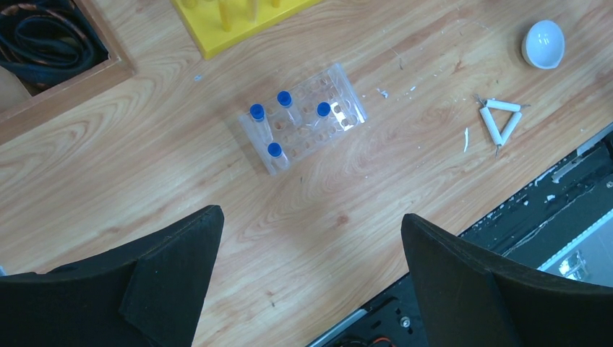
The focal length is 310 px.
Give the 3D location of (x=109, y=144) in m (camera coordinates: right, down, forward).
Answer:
(-0.228, -0.036, 0.348)

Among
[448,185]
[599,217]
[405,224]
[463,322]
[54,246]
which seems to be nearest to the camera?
[463,322]

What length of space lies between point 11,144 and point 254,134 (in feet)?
0.838

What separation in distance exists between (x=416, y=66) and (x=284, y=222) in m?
0.269

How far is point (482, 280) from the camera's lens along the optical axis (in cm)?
7.7

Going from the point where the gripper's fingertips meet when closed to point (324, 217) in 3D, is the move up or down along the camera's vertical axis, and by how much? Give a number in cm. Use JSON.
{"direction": "down", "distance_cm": 3.3}

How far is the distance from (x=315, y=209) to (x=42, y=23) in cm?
33.1

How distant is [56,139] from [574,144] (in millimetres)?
695

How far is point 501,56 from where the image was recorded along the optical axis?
439 mm

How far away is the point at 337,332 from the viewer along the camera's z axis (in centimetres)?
41.5

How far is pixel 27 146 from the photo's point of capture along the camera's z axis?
332 millimetres

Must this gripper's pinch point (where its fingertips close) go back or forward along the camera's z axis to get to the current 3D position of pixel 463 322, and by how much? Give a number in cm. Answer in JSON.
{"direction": "back", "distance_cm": 6.2}

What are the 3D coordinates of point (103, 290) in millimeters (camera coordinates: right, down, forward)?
(-45, 25, 67)

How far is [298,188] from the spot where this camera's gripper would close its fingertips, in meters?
0.245

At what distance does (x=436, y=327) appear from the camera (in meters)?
0.106

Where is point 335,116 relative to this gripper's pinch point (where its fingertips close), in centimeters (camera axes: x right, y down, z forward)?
(3.0, -9.2, 23.3)

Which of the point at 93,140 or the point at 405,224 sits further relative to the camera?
the point at 93,140

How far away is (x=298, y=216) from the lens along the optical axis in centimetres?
39.5

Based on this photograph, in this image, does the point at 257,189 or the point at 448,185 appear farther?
the point at 448,185

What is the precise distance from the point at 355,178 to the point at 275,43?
195 millimetres

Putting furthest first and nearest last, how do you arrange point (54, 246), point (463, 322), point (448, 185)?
point (448, 185) → point (54, 246) → point (463, 322)

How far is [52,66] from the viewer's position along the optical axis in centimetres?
28.3

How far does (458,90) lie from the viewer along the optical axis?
1.409 ft

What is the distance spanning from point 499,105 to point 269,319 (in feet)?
1.394

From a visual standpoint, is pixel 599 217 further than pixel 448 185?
Yes

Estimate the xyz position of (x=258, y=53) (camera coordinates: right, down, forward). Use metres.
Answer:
(-0.064, -0.148, 0.374)

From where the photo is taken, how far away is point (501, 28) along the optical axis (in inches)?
17.22
